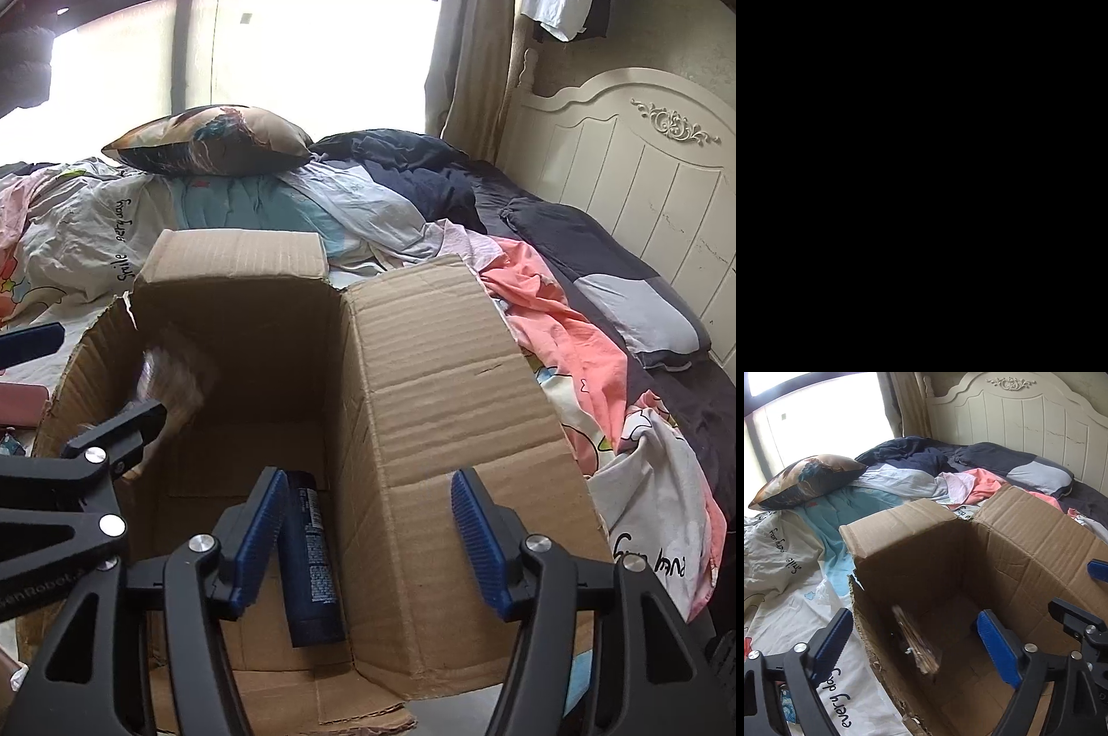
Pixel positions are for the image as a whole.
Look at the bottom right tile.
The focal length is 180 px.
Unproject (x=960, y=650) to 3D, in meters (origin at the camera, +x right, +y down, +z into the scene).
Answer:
(0.053, 0.142, 0.241)

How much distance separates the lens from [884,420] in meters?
1.054

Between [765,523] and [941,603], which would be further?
[765,523]

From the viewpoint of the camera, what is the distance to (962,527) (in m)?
0.238

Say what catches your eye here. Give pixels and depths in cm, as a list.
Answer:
- rumpled bed (775, 566): 35.4 cm

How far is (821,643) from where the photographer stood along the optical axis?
6.9cm

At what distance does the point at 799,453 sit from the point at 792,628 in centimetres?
116.0

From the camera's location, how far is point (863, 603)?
17.0cm

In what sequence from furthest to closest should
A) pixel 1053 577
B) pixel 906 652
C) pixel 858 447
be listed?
1. pixel 858 447
2. pixel 906 652
3. pixel 1053 577

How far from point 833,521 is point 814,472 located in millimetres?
165

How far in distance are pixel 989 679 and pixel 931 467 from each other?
2.085ft

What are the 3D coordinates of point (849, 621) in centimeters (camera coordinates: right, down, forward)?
(-4.8, 4.2, 10.1)

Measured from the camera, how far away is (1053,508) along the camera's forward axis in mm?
177

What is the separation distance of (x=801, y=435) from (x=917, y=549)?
126.9 cm

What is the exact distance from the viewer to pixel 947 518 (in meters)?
0.225

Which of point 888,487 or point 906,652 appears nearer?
point 906,652

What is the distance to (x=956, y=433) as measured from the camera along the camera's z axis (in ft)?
3.760

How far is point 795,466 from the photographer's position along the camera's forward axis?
0.410 meters
